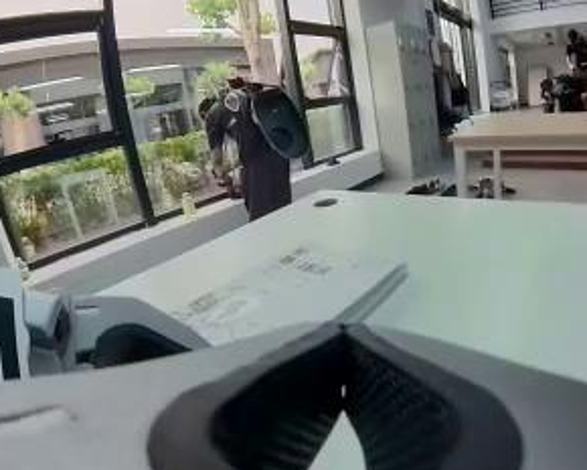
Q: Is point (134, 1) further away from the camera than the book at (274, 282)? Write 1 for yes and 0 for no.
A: 1
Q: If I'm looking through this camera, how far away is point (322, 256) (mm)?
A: 446 millimetres
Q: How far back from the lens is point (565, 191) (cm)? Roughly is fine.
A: 206 centimetres
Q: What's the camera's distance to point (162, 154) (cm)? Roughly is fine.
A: 230 centimetres
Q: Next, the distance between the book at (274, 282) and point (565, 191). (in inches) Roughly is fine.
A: 117 inches
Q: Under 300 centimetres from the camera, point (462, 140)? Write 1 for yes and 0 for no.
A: 1
